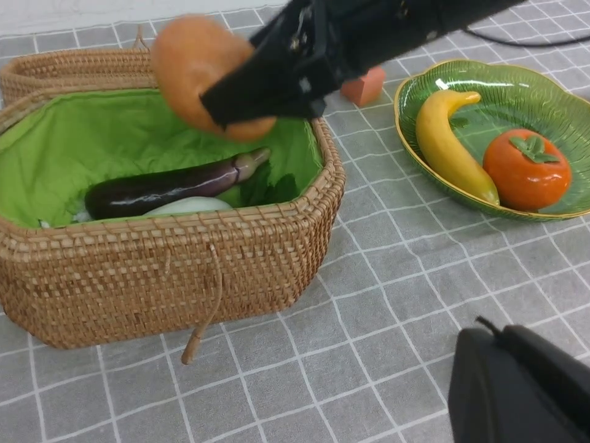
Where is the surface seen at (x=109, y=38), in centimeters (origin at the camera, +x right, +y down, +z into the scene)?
(-24.7, -24.3, 73.8)

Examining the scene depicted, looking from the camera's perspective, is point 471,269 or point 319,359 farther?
point 471,269

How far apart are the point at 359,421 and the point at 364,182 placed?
0.272m

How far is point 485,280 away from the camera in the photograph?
54.5 centimetres

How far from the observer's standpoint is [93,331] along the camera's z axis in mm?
418

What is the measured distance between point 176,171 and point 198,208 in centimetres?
6.5

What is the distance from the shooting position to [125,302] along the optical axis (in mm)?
397

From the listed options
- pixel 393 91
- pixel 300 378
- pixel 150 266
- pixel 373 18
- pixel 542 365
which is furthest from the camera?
pixel 393 91

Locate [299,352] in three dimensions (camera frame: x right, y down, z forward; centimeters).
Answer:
(0.4, 11.0, 46.7)

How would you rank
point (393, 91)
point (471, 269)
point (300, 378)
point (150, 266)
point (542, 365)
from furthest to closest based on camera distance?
point (393, 91) > point (471, 269) > point (300, 378) > point (150, 266) > point (542, 365)

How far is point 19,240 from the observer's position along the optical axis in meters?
0.350

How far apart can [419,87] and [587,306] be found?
1.018 feet

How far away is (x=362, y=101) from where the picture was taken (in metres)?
0.690

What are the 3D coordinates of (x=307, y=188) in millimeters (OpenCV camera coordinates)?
(9, -24, 403)

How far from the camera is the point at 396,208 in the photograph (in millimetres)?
596

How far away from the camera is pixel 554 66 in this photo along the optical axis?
0.824 m

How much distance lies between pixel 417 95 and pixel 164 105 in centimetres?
33.9

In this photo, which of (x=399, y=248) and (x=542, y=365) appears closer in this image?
(x=542, y=365)

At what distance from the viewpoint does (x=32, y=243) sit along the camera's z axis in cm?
35.0

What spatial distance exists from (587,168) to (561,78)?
0.228 meters

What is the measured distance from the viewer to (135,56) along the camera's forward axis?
61.8 cm

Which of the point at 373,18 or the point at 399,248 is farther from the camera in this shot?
the point at 399,248

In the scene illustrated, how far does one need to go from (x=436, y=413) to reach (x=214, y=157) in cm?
29.0
